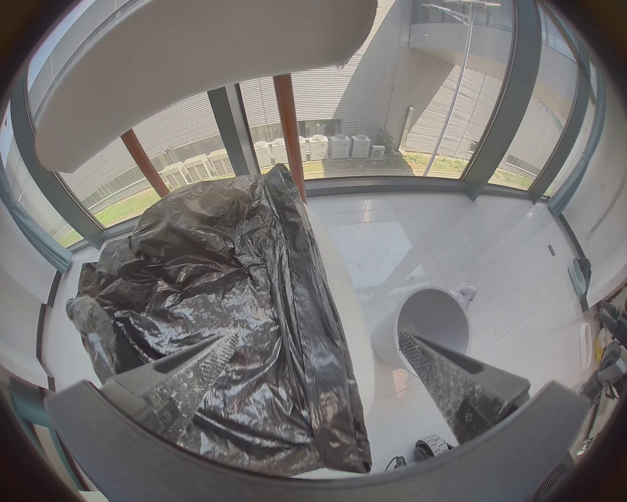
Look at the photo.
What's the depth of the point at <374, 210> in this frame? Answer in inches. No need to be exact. approximately 33 inches
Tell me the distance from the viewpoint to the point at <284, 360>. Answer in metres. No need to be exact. approximately 0.13 metres
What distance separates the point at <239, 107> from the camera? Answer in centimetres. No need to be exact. approximately 52 centimetres
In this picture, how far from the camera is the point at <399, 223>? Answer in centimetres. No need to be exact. approximately 81 centimetres
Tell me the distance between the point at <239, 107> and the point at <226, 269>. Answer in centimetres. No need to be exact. approximately 72 centimetres
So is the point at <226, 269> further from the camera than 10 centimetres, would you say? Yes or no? yes
